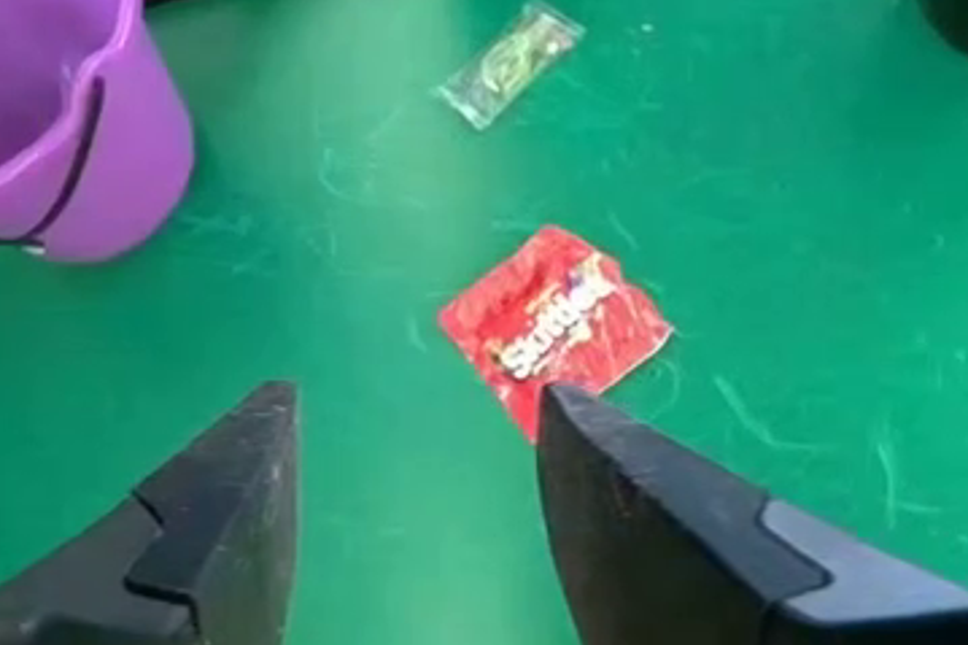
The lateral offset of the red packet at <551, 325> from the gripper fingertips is 0.075 meters to the right.
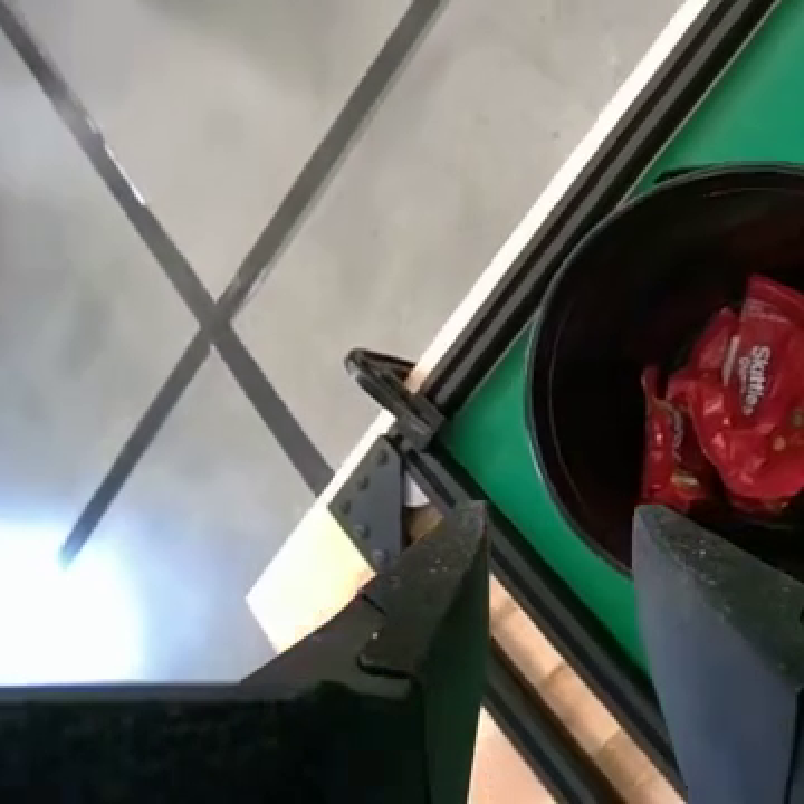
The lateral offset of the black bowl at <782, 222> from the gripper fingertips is 0.094 meters to the right.
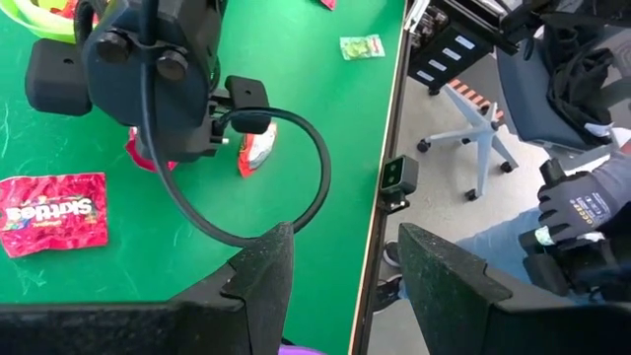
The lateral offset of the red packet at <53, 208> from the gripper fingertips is 0.251 meters to the left.
